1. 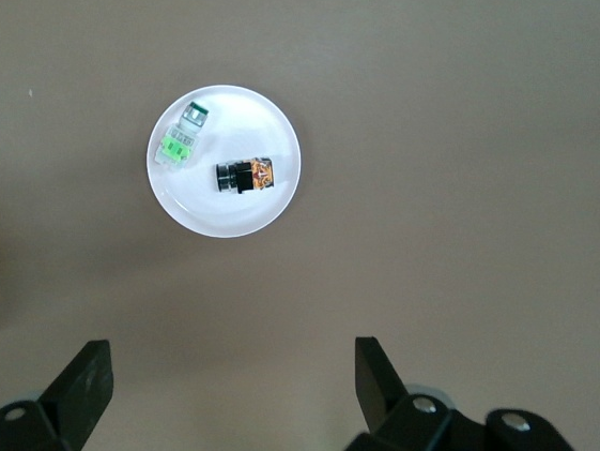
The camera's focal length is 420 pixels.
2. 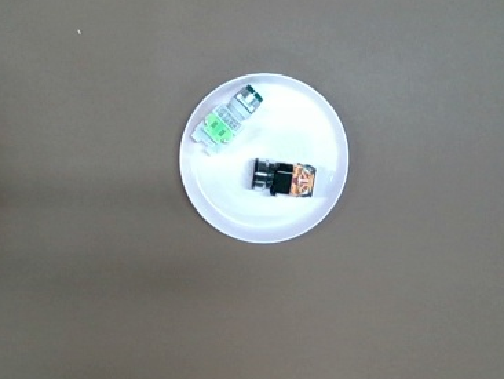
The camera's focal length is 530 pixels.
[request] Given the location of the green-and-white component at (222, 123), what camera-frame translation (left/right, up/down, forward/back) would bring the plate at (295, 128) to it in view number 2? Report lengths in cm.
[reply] left 7.9 cm, up 0.2 cm and back 2.6 cm
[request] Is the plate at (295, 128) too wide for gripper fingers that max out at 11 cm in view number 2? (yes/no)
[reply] yes
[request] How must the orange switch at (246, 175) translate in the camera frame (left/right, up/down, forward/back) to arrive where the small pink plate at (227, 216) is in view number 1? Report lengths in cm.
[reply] left 2.5 cm, down 5.1 cm and forward 3.5 cm
